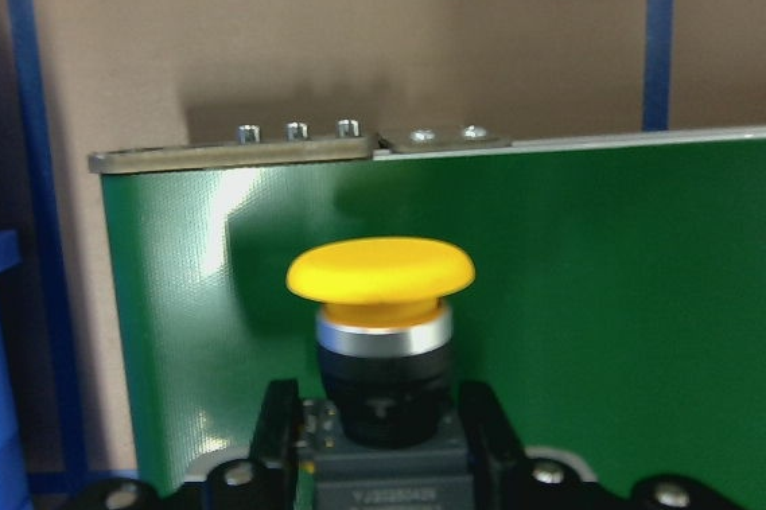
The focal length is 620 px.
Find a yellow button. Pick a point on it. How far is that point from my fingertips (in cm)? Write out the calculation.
Where the fingertips would meet: at (387, 416), depth: about 16.0 cm
Yellow button: at (376, 280), depth: about 13.9 cm
Forward = object depth - fingertip depth = 13.9 - 16.0 = -2.1 cm
Right of the fingertips: about -0.4 cm
Down from the fingertips: about -3.8 cm
Total distance = sqrt(forward^2 + right^2 + down^2) = sqrt((-2.1)^2 + (-0.4)^2 + (-3.8)^2) = 4.4 cm
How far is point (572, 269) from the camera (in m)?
0.181
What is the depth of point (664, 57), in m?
0.237
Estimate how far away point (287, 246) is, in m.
0.179
